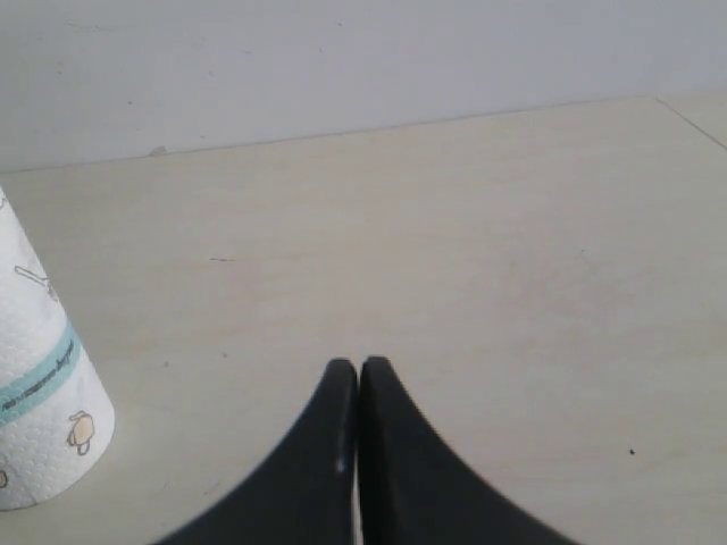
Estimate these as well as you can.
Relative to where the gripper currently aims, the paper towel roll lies 15.7 centimeters left and 11.1 centimeters down.
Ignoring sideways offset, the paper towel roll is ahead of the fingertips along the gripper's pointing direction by 14.7 centimeters.
